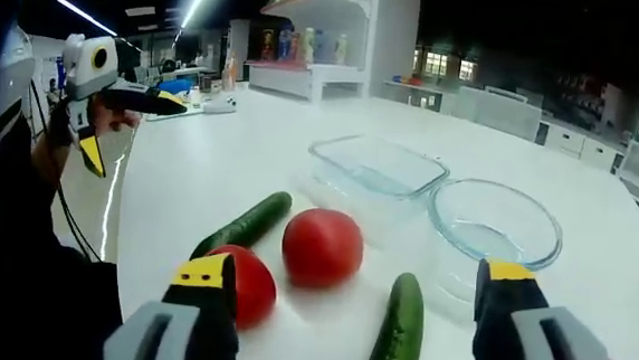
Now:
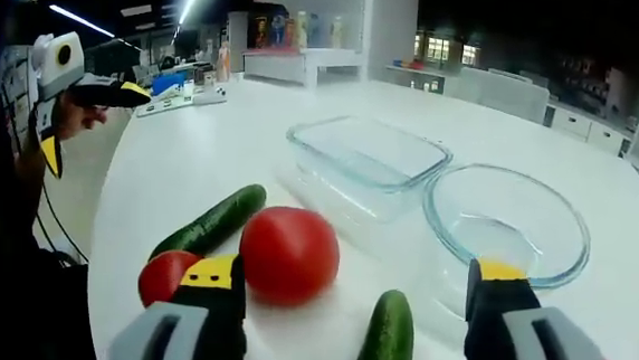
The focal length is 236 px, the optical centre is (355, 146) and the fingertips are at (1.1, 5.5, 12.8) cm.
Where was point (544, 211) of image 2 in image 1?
[526, 218]
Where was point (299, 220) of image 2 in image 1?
[332, 219]
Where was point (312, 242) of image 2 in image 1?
[342, 235]
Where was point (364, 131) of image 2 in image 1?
[373, 148]
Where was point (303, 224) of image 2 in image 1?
[335, 222]
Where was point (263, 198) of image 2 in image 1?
[289, 204]
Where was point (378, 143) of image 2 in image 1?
[385, 159]
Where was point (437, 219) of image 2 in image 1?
[440, 222]
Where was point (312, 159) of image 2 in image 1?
[332, 171]
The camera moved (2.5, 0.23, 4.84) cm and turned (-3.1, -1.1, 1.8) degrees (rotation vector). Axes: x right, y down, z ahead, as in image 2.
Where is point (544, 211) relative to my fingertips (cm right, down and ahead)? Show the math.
In image 1: (526, 218)
Lens distortion: too large to triangulate
Estimated depth: about 19.2 cm
Right of the camera: about 21.0 cm
Down from the camera: about 7.3 cm
Offset = (right, down, depth) - fingertips = (21.0, 7.3, 19.2) - (1.1, 5.5, 12.8) = (19.9, 1.8, 6.4) cm
Between the fingers? no
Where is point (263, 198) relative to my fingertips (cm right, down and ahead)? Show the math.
In image 1: (289, 204)
Lens distortion: too large to triangulate
Estimated depth: about 24.0 cm
Right of the camera: about -10.1 cm
Down from the camera: about 5.7 cm
Offset = (right, down, depth) - fingertips = (-10.1, 5.7, 24.0) - (1.1, 5.5, 12.8) = (-11.2, 0.2, 11.2) cm
Between the fingers? no
